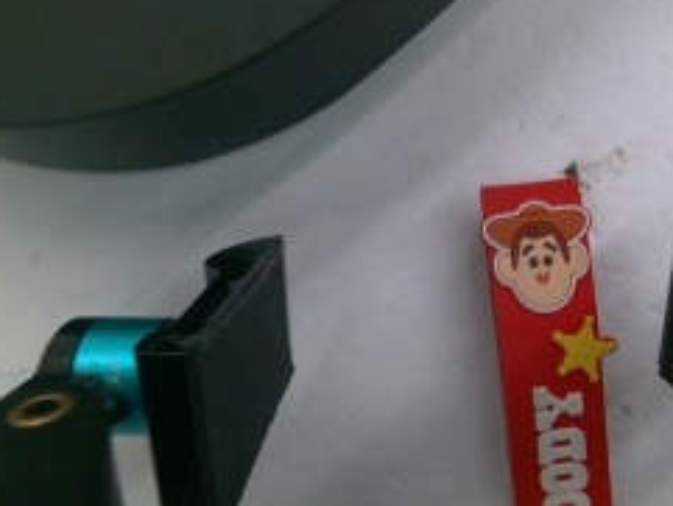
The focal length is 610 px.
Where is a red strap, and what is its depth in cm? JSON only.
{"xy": [554, 387], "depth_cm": 9.8}
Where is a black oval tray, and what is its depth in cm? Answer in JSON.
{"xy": [177, 110], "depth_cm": 9.1}
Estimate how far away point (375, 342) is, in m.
0.112
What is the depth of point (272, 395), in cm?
8.8
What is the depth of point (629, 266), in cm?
11.3
